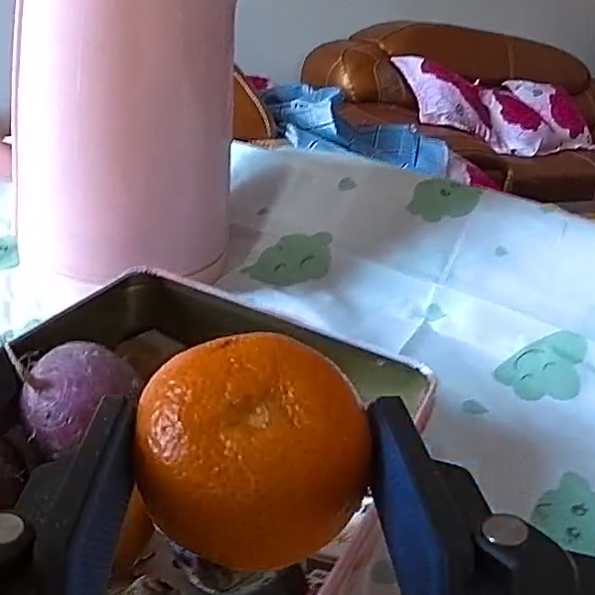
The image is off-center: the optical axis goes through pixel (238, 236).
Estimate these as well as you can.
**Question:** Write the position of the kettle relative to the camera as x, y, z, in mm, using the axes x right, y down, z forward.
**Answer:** (-66, -76, 310)

